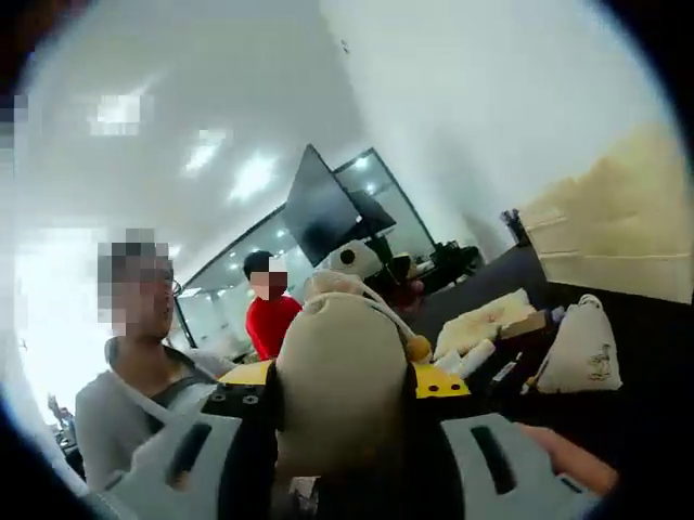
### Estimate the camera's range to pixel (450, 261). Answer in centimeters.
Close to 139.8 centimeters.

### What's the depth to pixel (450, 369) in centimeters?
Approximately 27.6 centimeters.

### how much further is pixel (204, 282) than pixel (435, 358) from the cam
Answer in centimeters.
Around 290.0 centimeters deeper.

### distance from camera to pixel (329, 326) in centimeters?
About 9.8 centimeters.

